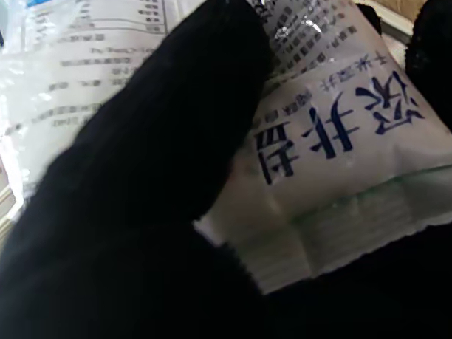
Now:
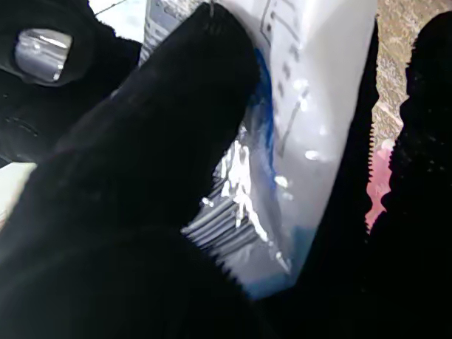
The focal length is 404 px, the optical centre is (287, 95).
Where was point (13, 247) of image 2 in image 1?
on the gripper
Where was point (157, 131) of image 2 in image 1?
on the gripper
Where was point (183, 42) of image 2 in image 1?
on the gripper
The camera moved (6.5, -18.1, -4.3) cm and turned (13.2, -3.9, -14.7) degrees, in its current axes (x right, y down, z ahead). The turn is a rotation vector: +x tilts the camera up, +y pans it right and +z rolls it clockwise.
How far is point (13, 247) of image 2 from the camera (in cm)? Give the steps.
Same point in image 1: it moves with the camera, so can't triangulate
Depth ~ 5.4 cm
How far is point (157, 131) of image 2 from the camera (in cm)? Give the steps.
Same point in image 1: it moves with the camera, so can't triangulate
Depth ~ 6.7 cm
